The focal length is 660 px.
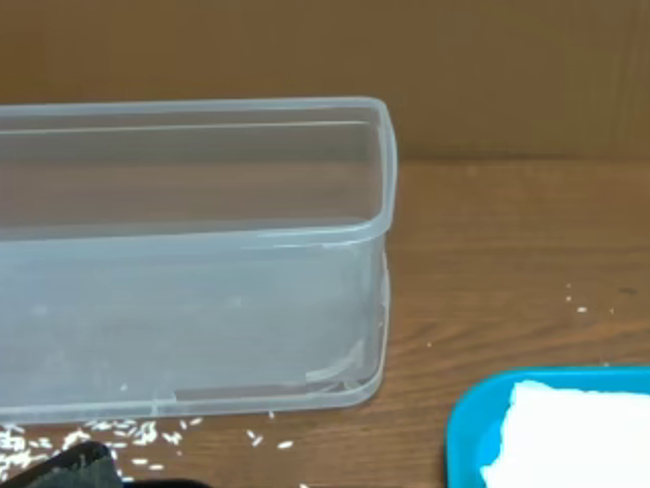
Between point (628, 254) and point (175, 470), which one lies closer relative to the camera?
point (175, 470)

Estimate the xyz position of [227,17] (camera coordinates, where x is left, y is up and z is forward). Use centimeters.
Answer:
(7.8, 19.0, 57.3)

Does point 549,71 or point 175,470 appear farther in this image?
point 549,71

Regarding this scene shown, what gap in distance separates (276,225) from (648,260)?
27.0cm

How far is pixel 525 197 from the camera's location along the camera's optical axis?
0.536 m

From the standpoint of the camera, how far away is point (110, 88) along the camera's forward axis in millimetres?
621

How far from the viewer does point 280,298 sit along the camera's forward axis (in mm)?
311

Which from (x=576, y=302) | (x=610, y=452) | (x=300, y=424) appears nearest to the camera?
(x=610, y=452)

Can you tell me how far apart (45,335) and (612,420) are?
0.269 meters

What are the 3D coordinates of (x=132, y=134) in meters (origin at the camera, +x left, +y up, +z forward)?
(0.124, 0.072, 0.463)

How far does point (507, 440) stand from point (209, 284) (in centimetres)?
15.3

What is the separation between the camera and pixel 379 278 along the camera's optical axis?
0.311 metres

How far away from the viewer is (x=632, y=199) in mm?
517

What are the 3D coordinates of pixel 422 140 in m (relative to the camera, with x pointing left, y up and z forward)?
(-0.092, 0.096, 0.608)

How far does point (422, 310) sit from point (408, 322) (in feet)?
0.050

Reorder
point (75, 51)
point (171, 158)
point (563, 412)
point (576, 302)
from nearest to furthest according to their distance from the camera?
point (563, 412) < point (576, 302) < point (171, 158) < point (75, 51)

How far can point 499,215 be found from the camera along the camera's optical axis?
51.1 cm

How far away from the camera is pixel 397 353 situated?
377 mm

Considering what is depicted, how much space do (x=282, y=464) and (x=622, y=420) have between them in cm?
16.2

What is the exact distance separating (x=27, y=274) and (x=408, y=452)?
0.188 meters

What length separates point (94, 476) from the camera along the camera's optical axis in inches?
3.73

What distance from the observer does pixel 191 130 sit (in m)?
0.456

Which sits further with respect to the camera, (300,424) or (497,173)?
(497,173)
